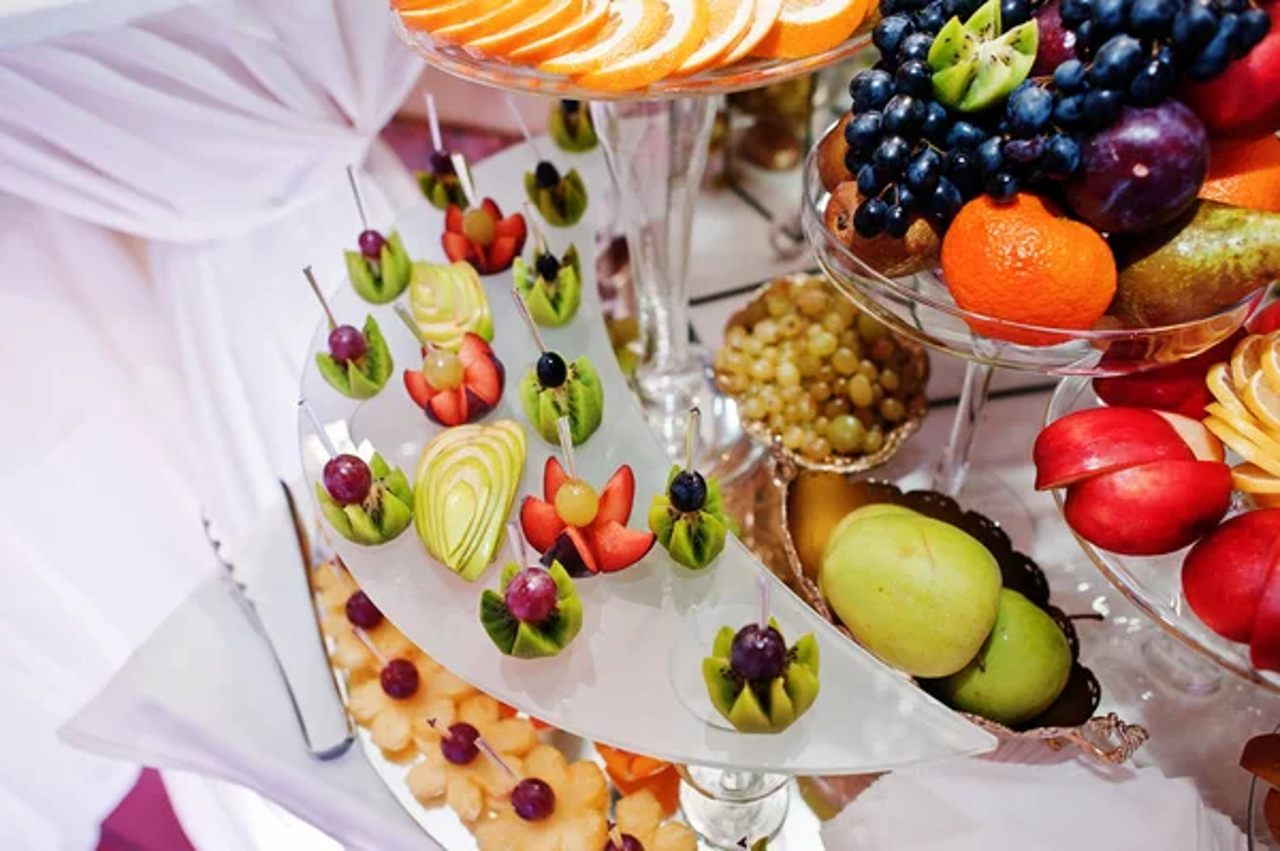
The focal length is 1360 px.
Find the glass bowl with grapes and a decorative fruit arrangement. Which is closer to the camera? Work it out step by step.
Glass bowl with grapes: at (820, 378), depth ≈ 82.7 cm
Decorative fruit arrangement: at (937, 598), depth ≈ 65.1 cm
Compare the depths: 65.1 < 82.7
Closer to the camera: decorative fruit arrangement
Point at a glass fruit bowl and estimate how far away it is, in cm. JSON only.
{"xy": [961, 335], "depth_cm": 63.6}
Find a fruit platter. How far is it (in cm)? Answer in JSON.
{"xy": [568, 517], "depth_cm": 66.4}
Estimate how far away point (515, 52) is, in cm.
68.0
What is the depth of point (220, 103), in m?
0.932
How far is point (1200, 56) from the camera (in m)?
0.564
